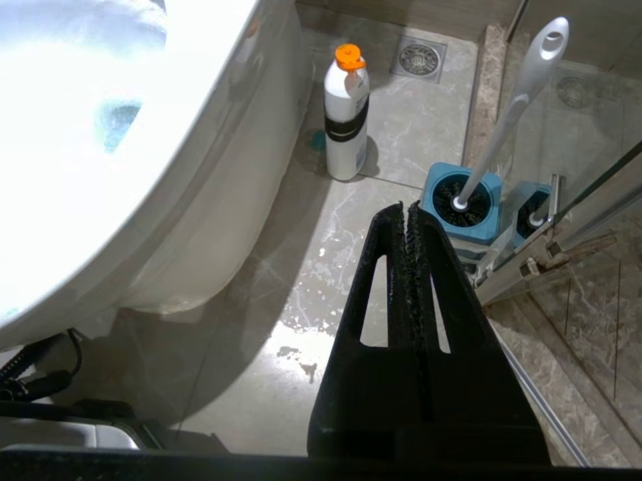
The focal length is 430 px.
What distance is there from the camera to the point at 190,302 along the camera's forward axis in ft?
2.107

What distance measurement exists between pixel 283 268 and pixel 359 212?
153mm

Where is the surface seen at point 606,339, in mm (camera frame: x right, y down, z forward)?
(423, 148, 600)

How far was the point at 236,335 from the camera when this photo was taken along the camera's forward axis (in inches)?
25.46

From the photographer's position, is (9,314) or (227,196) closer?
(9,314)

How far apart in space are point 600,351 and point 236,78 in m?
0.610

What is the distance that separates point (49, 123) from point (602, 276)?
0.776m

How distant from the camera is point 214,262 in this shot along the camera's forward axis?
0.594 m

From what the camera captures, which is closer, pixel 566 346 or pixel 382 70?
pixel 566 346

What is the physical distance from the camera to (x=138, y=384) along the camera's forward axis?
0.633m

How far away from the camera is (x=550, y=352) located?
57.9 centimetres

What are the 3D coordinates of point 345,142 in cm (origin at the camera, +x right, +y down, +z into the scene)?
(3.4, -14.1, 62.0)

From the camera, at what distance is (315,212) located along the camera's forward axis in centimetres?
70.9

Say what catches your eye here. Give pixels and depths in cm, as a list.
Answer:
- round floor drain (418, 59): 81.2 cm

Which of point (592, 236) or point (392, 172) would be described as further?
point (392, 172)

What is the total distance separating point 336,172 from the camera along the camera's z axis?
2.306ft

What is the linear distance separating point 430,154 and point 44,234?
1.965 feet

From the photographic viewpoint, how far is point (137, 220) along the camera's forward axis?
32.2cm
